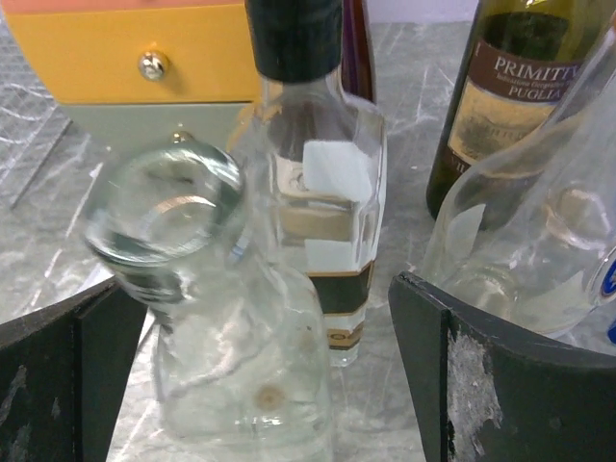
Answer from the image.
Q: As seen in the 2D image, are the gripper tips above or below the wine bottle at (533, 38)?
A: Below.
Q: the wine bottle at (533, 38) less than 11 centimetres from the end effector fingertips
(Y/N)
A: N.
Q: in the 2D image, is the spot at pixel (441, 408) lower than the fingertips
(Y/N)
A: Y.
